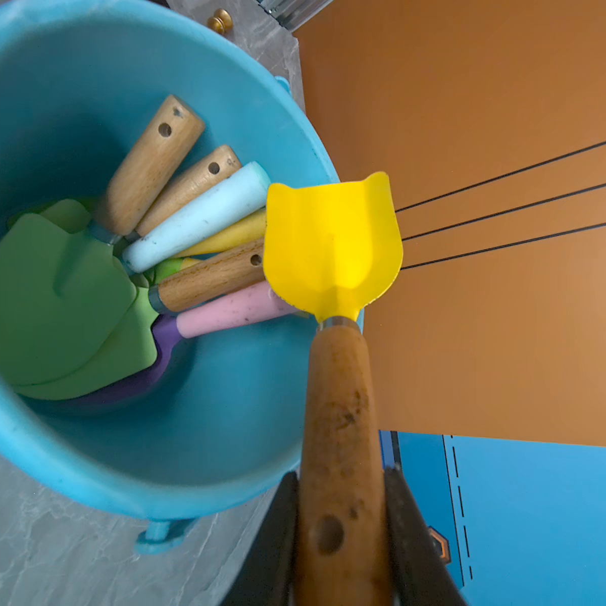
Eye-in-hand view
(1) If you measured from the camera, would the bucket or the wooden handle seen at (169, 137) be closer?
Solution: bucket
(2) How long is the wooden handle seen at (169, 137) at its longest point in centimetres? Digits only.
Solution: 8
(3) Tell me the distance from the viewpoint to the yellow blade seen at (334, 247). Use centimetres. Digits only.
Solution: 14
